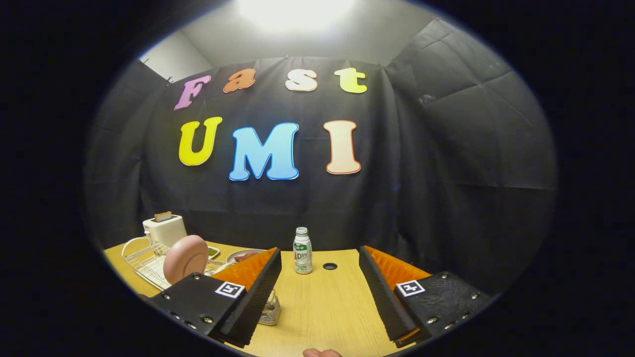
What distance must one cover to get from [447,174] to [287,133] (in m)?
0.70

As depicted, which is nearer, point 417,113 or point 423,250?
point 423,250

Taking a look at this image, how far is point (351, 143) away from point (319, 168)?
207 millimetres

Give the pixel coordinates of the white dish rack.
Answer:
(144,263)

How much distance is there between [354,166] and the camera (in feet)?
2.36

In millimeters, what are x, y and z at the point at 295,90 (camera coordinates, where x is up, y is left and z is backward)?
(566, 138, -709)

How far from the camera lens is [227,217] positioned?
0.66 m

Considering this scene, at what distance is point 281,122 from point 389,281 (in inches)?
30.60

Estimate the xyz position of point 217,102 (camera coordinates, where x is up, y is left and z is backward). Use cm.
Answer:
(54.2, 60.1, -66.3)

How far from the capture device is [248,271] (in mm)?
92

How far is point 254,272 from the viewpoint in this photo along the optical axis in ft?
0.30

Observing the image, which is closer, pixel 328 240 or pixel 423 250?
pixel 423 250

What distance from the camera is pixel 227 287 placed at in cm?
6.1

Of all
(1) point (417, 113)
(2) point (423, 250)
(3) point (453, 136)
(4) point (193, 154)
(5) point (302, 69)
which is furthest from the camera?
(5) point (302, 69)

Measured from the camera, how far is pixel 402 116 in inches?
27.25

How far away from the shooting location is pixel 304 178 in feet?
2.29

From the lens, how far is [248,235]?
26.37 inches

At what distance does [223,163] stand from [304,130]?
42.3 centimetres
